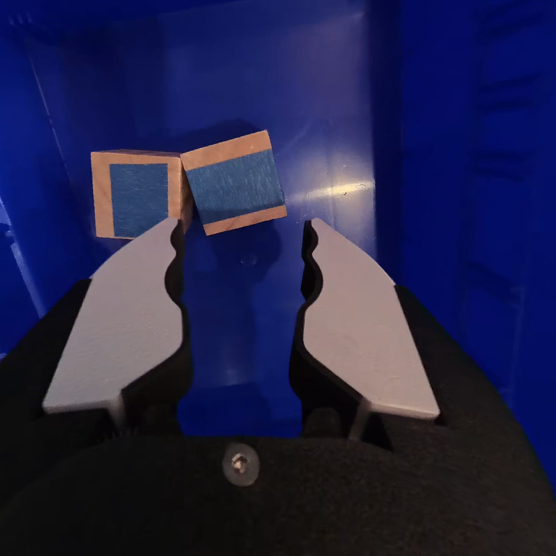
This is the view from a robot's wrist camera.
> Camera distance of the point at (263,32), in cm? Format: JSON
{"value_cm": 14.2}
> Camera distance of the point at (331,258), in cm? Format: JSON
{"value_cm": 10.5}
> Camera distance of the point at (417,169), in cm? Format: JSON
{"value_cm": 16.4}
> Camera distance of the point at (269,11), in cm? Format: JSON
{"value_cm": 13.8}
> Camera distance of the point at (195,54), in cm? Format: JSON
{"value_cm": 14.2}
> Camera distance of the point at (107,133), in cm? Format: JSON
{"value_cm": 15.2}
